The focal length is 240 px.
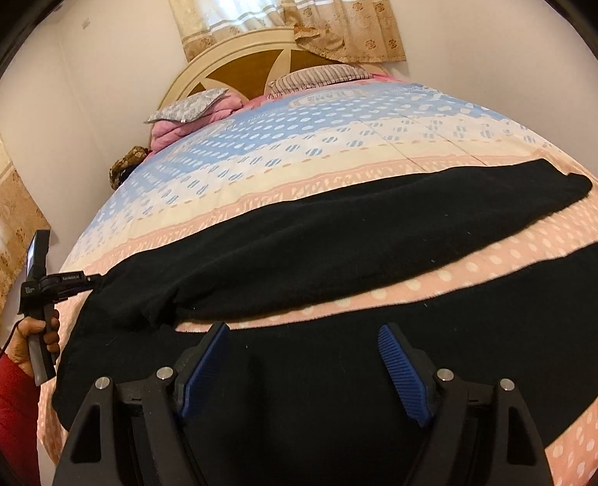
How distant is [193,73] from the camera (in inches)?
50.11

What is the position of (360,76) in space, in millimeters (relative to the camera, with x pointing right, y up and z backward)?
(355, 994, -1129)

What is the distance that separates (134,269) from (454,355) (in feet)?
1.15

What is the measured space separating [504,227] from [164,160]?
107.2cm

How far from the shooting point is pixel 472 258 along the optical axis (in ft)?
0.47

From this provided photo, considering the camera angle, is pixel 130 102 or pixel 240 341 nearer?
pixel 240 341

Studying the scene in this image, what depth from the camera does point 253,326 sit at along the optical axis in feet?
0.53

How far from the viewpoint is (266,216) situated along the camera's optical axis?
25.1 cm

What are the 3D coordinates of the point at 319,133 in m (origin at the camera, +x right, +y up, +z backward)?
(0.042, 0.235, -0.472)

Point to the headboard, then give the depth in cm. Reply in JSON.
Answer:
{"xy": [243, 68], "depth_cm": 129.8}

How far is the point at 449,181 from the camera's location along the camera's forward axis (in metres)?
0.21

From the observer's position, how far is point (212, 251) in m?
0.24

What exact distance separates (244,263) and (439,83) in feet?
6.92

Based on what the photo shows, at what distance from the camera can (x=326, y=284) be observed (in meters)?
0.16

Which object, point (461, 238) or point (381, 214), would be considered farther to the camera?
point (381, 214)

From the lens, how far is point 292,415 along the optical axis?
113 millimetres

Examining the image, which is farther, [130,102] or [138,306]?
[130,102]

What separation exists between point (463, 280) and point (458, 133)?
14.62 inches
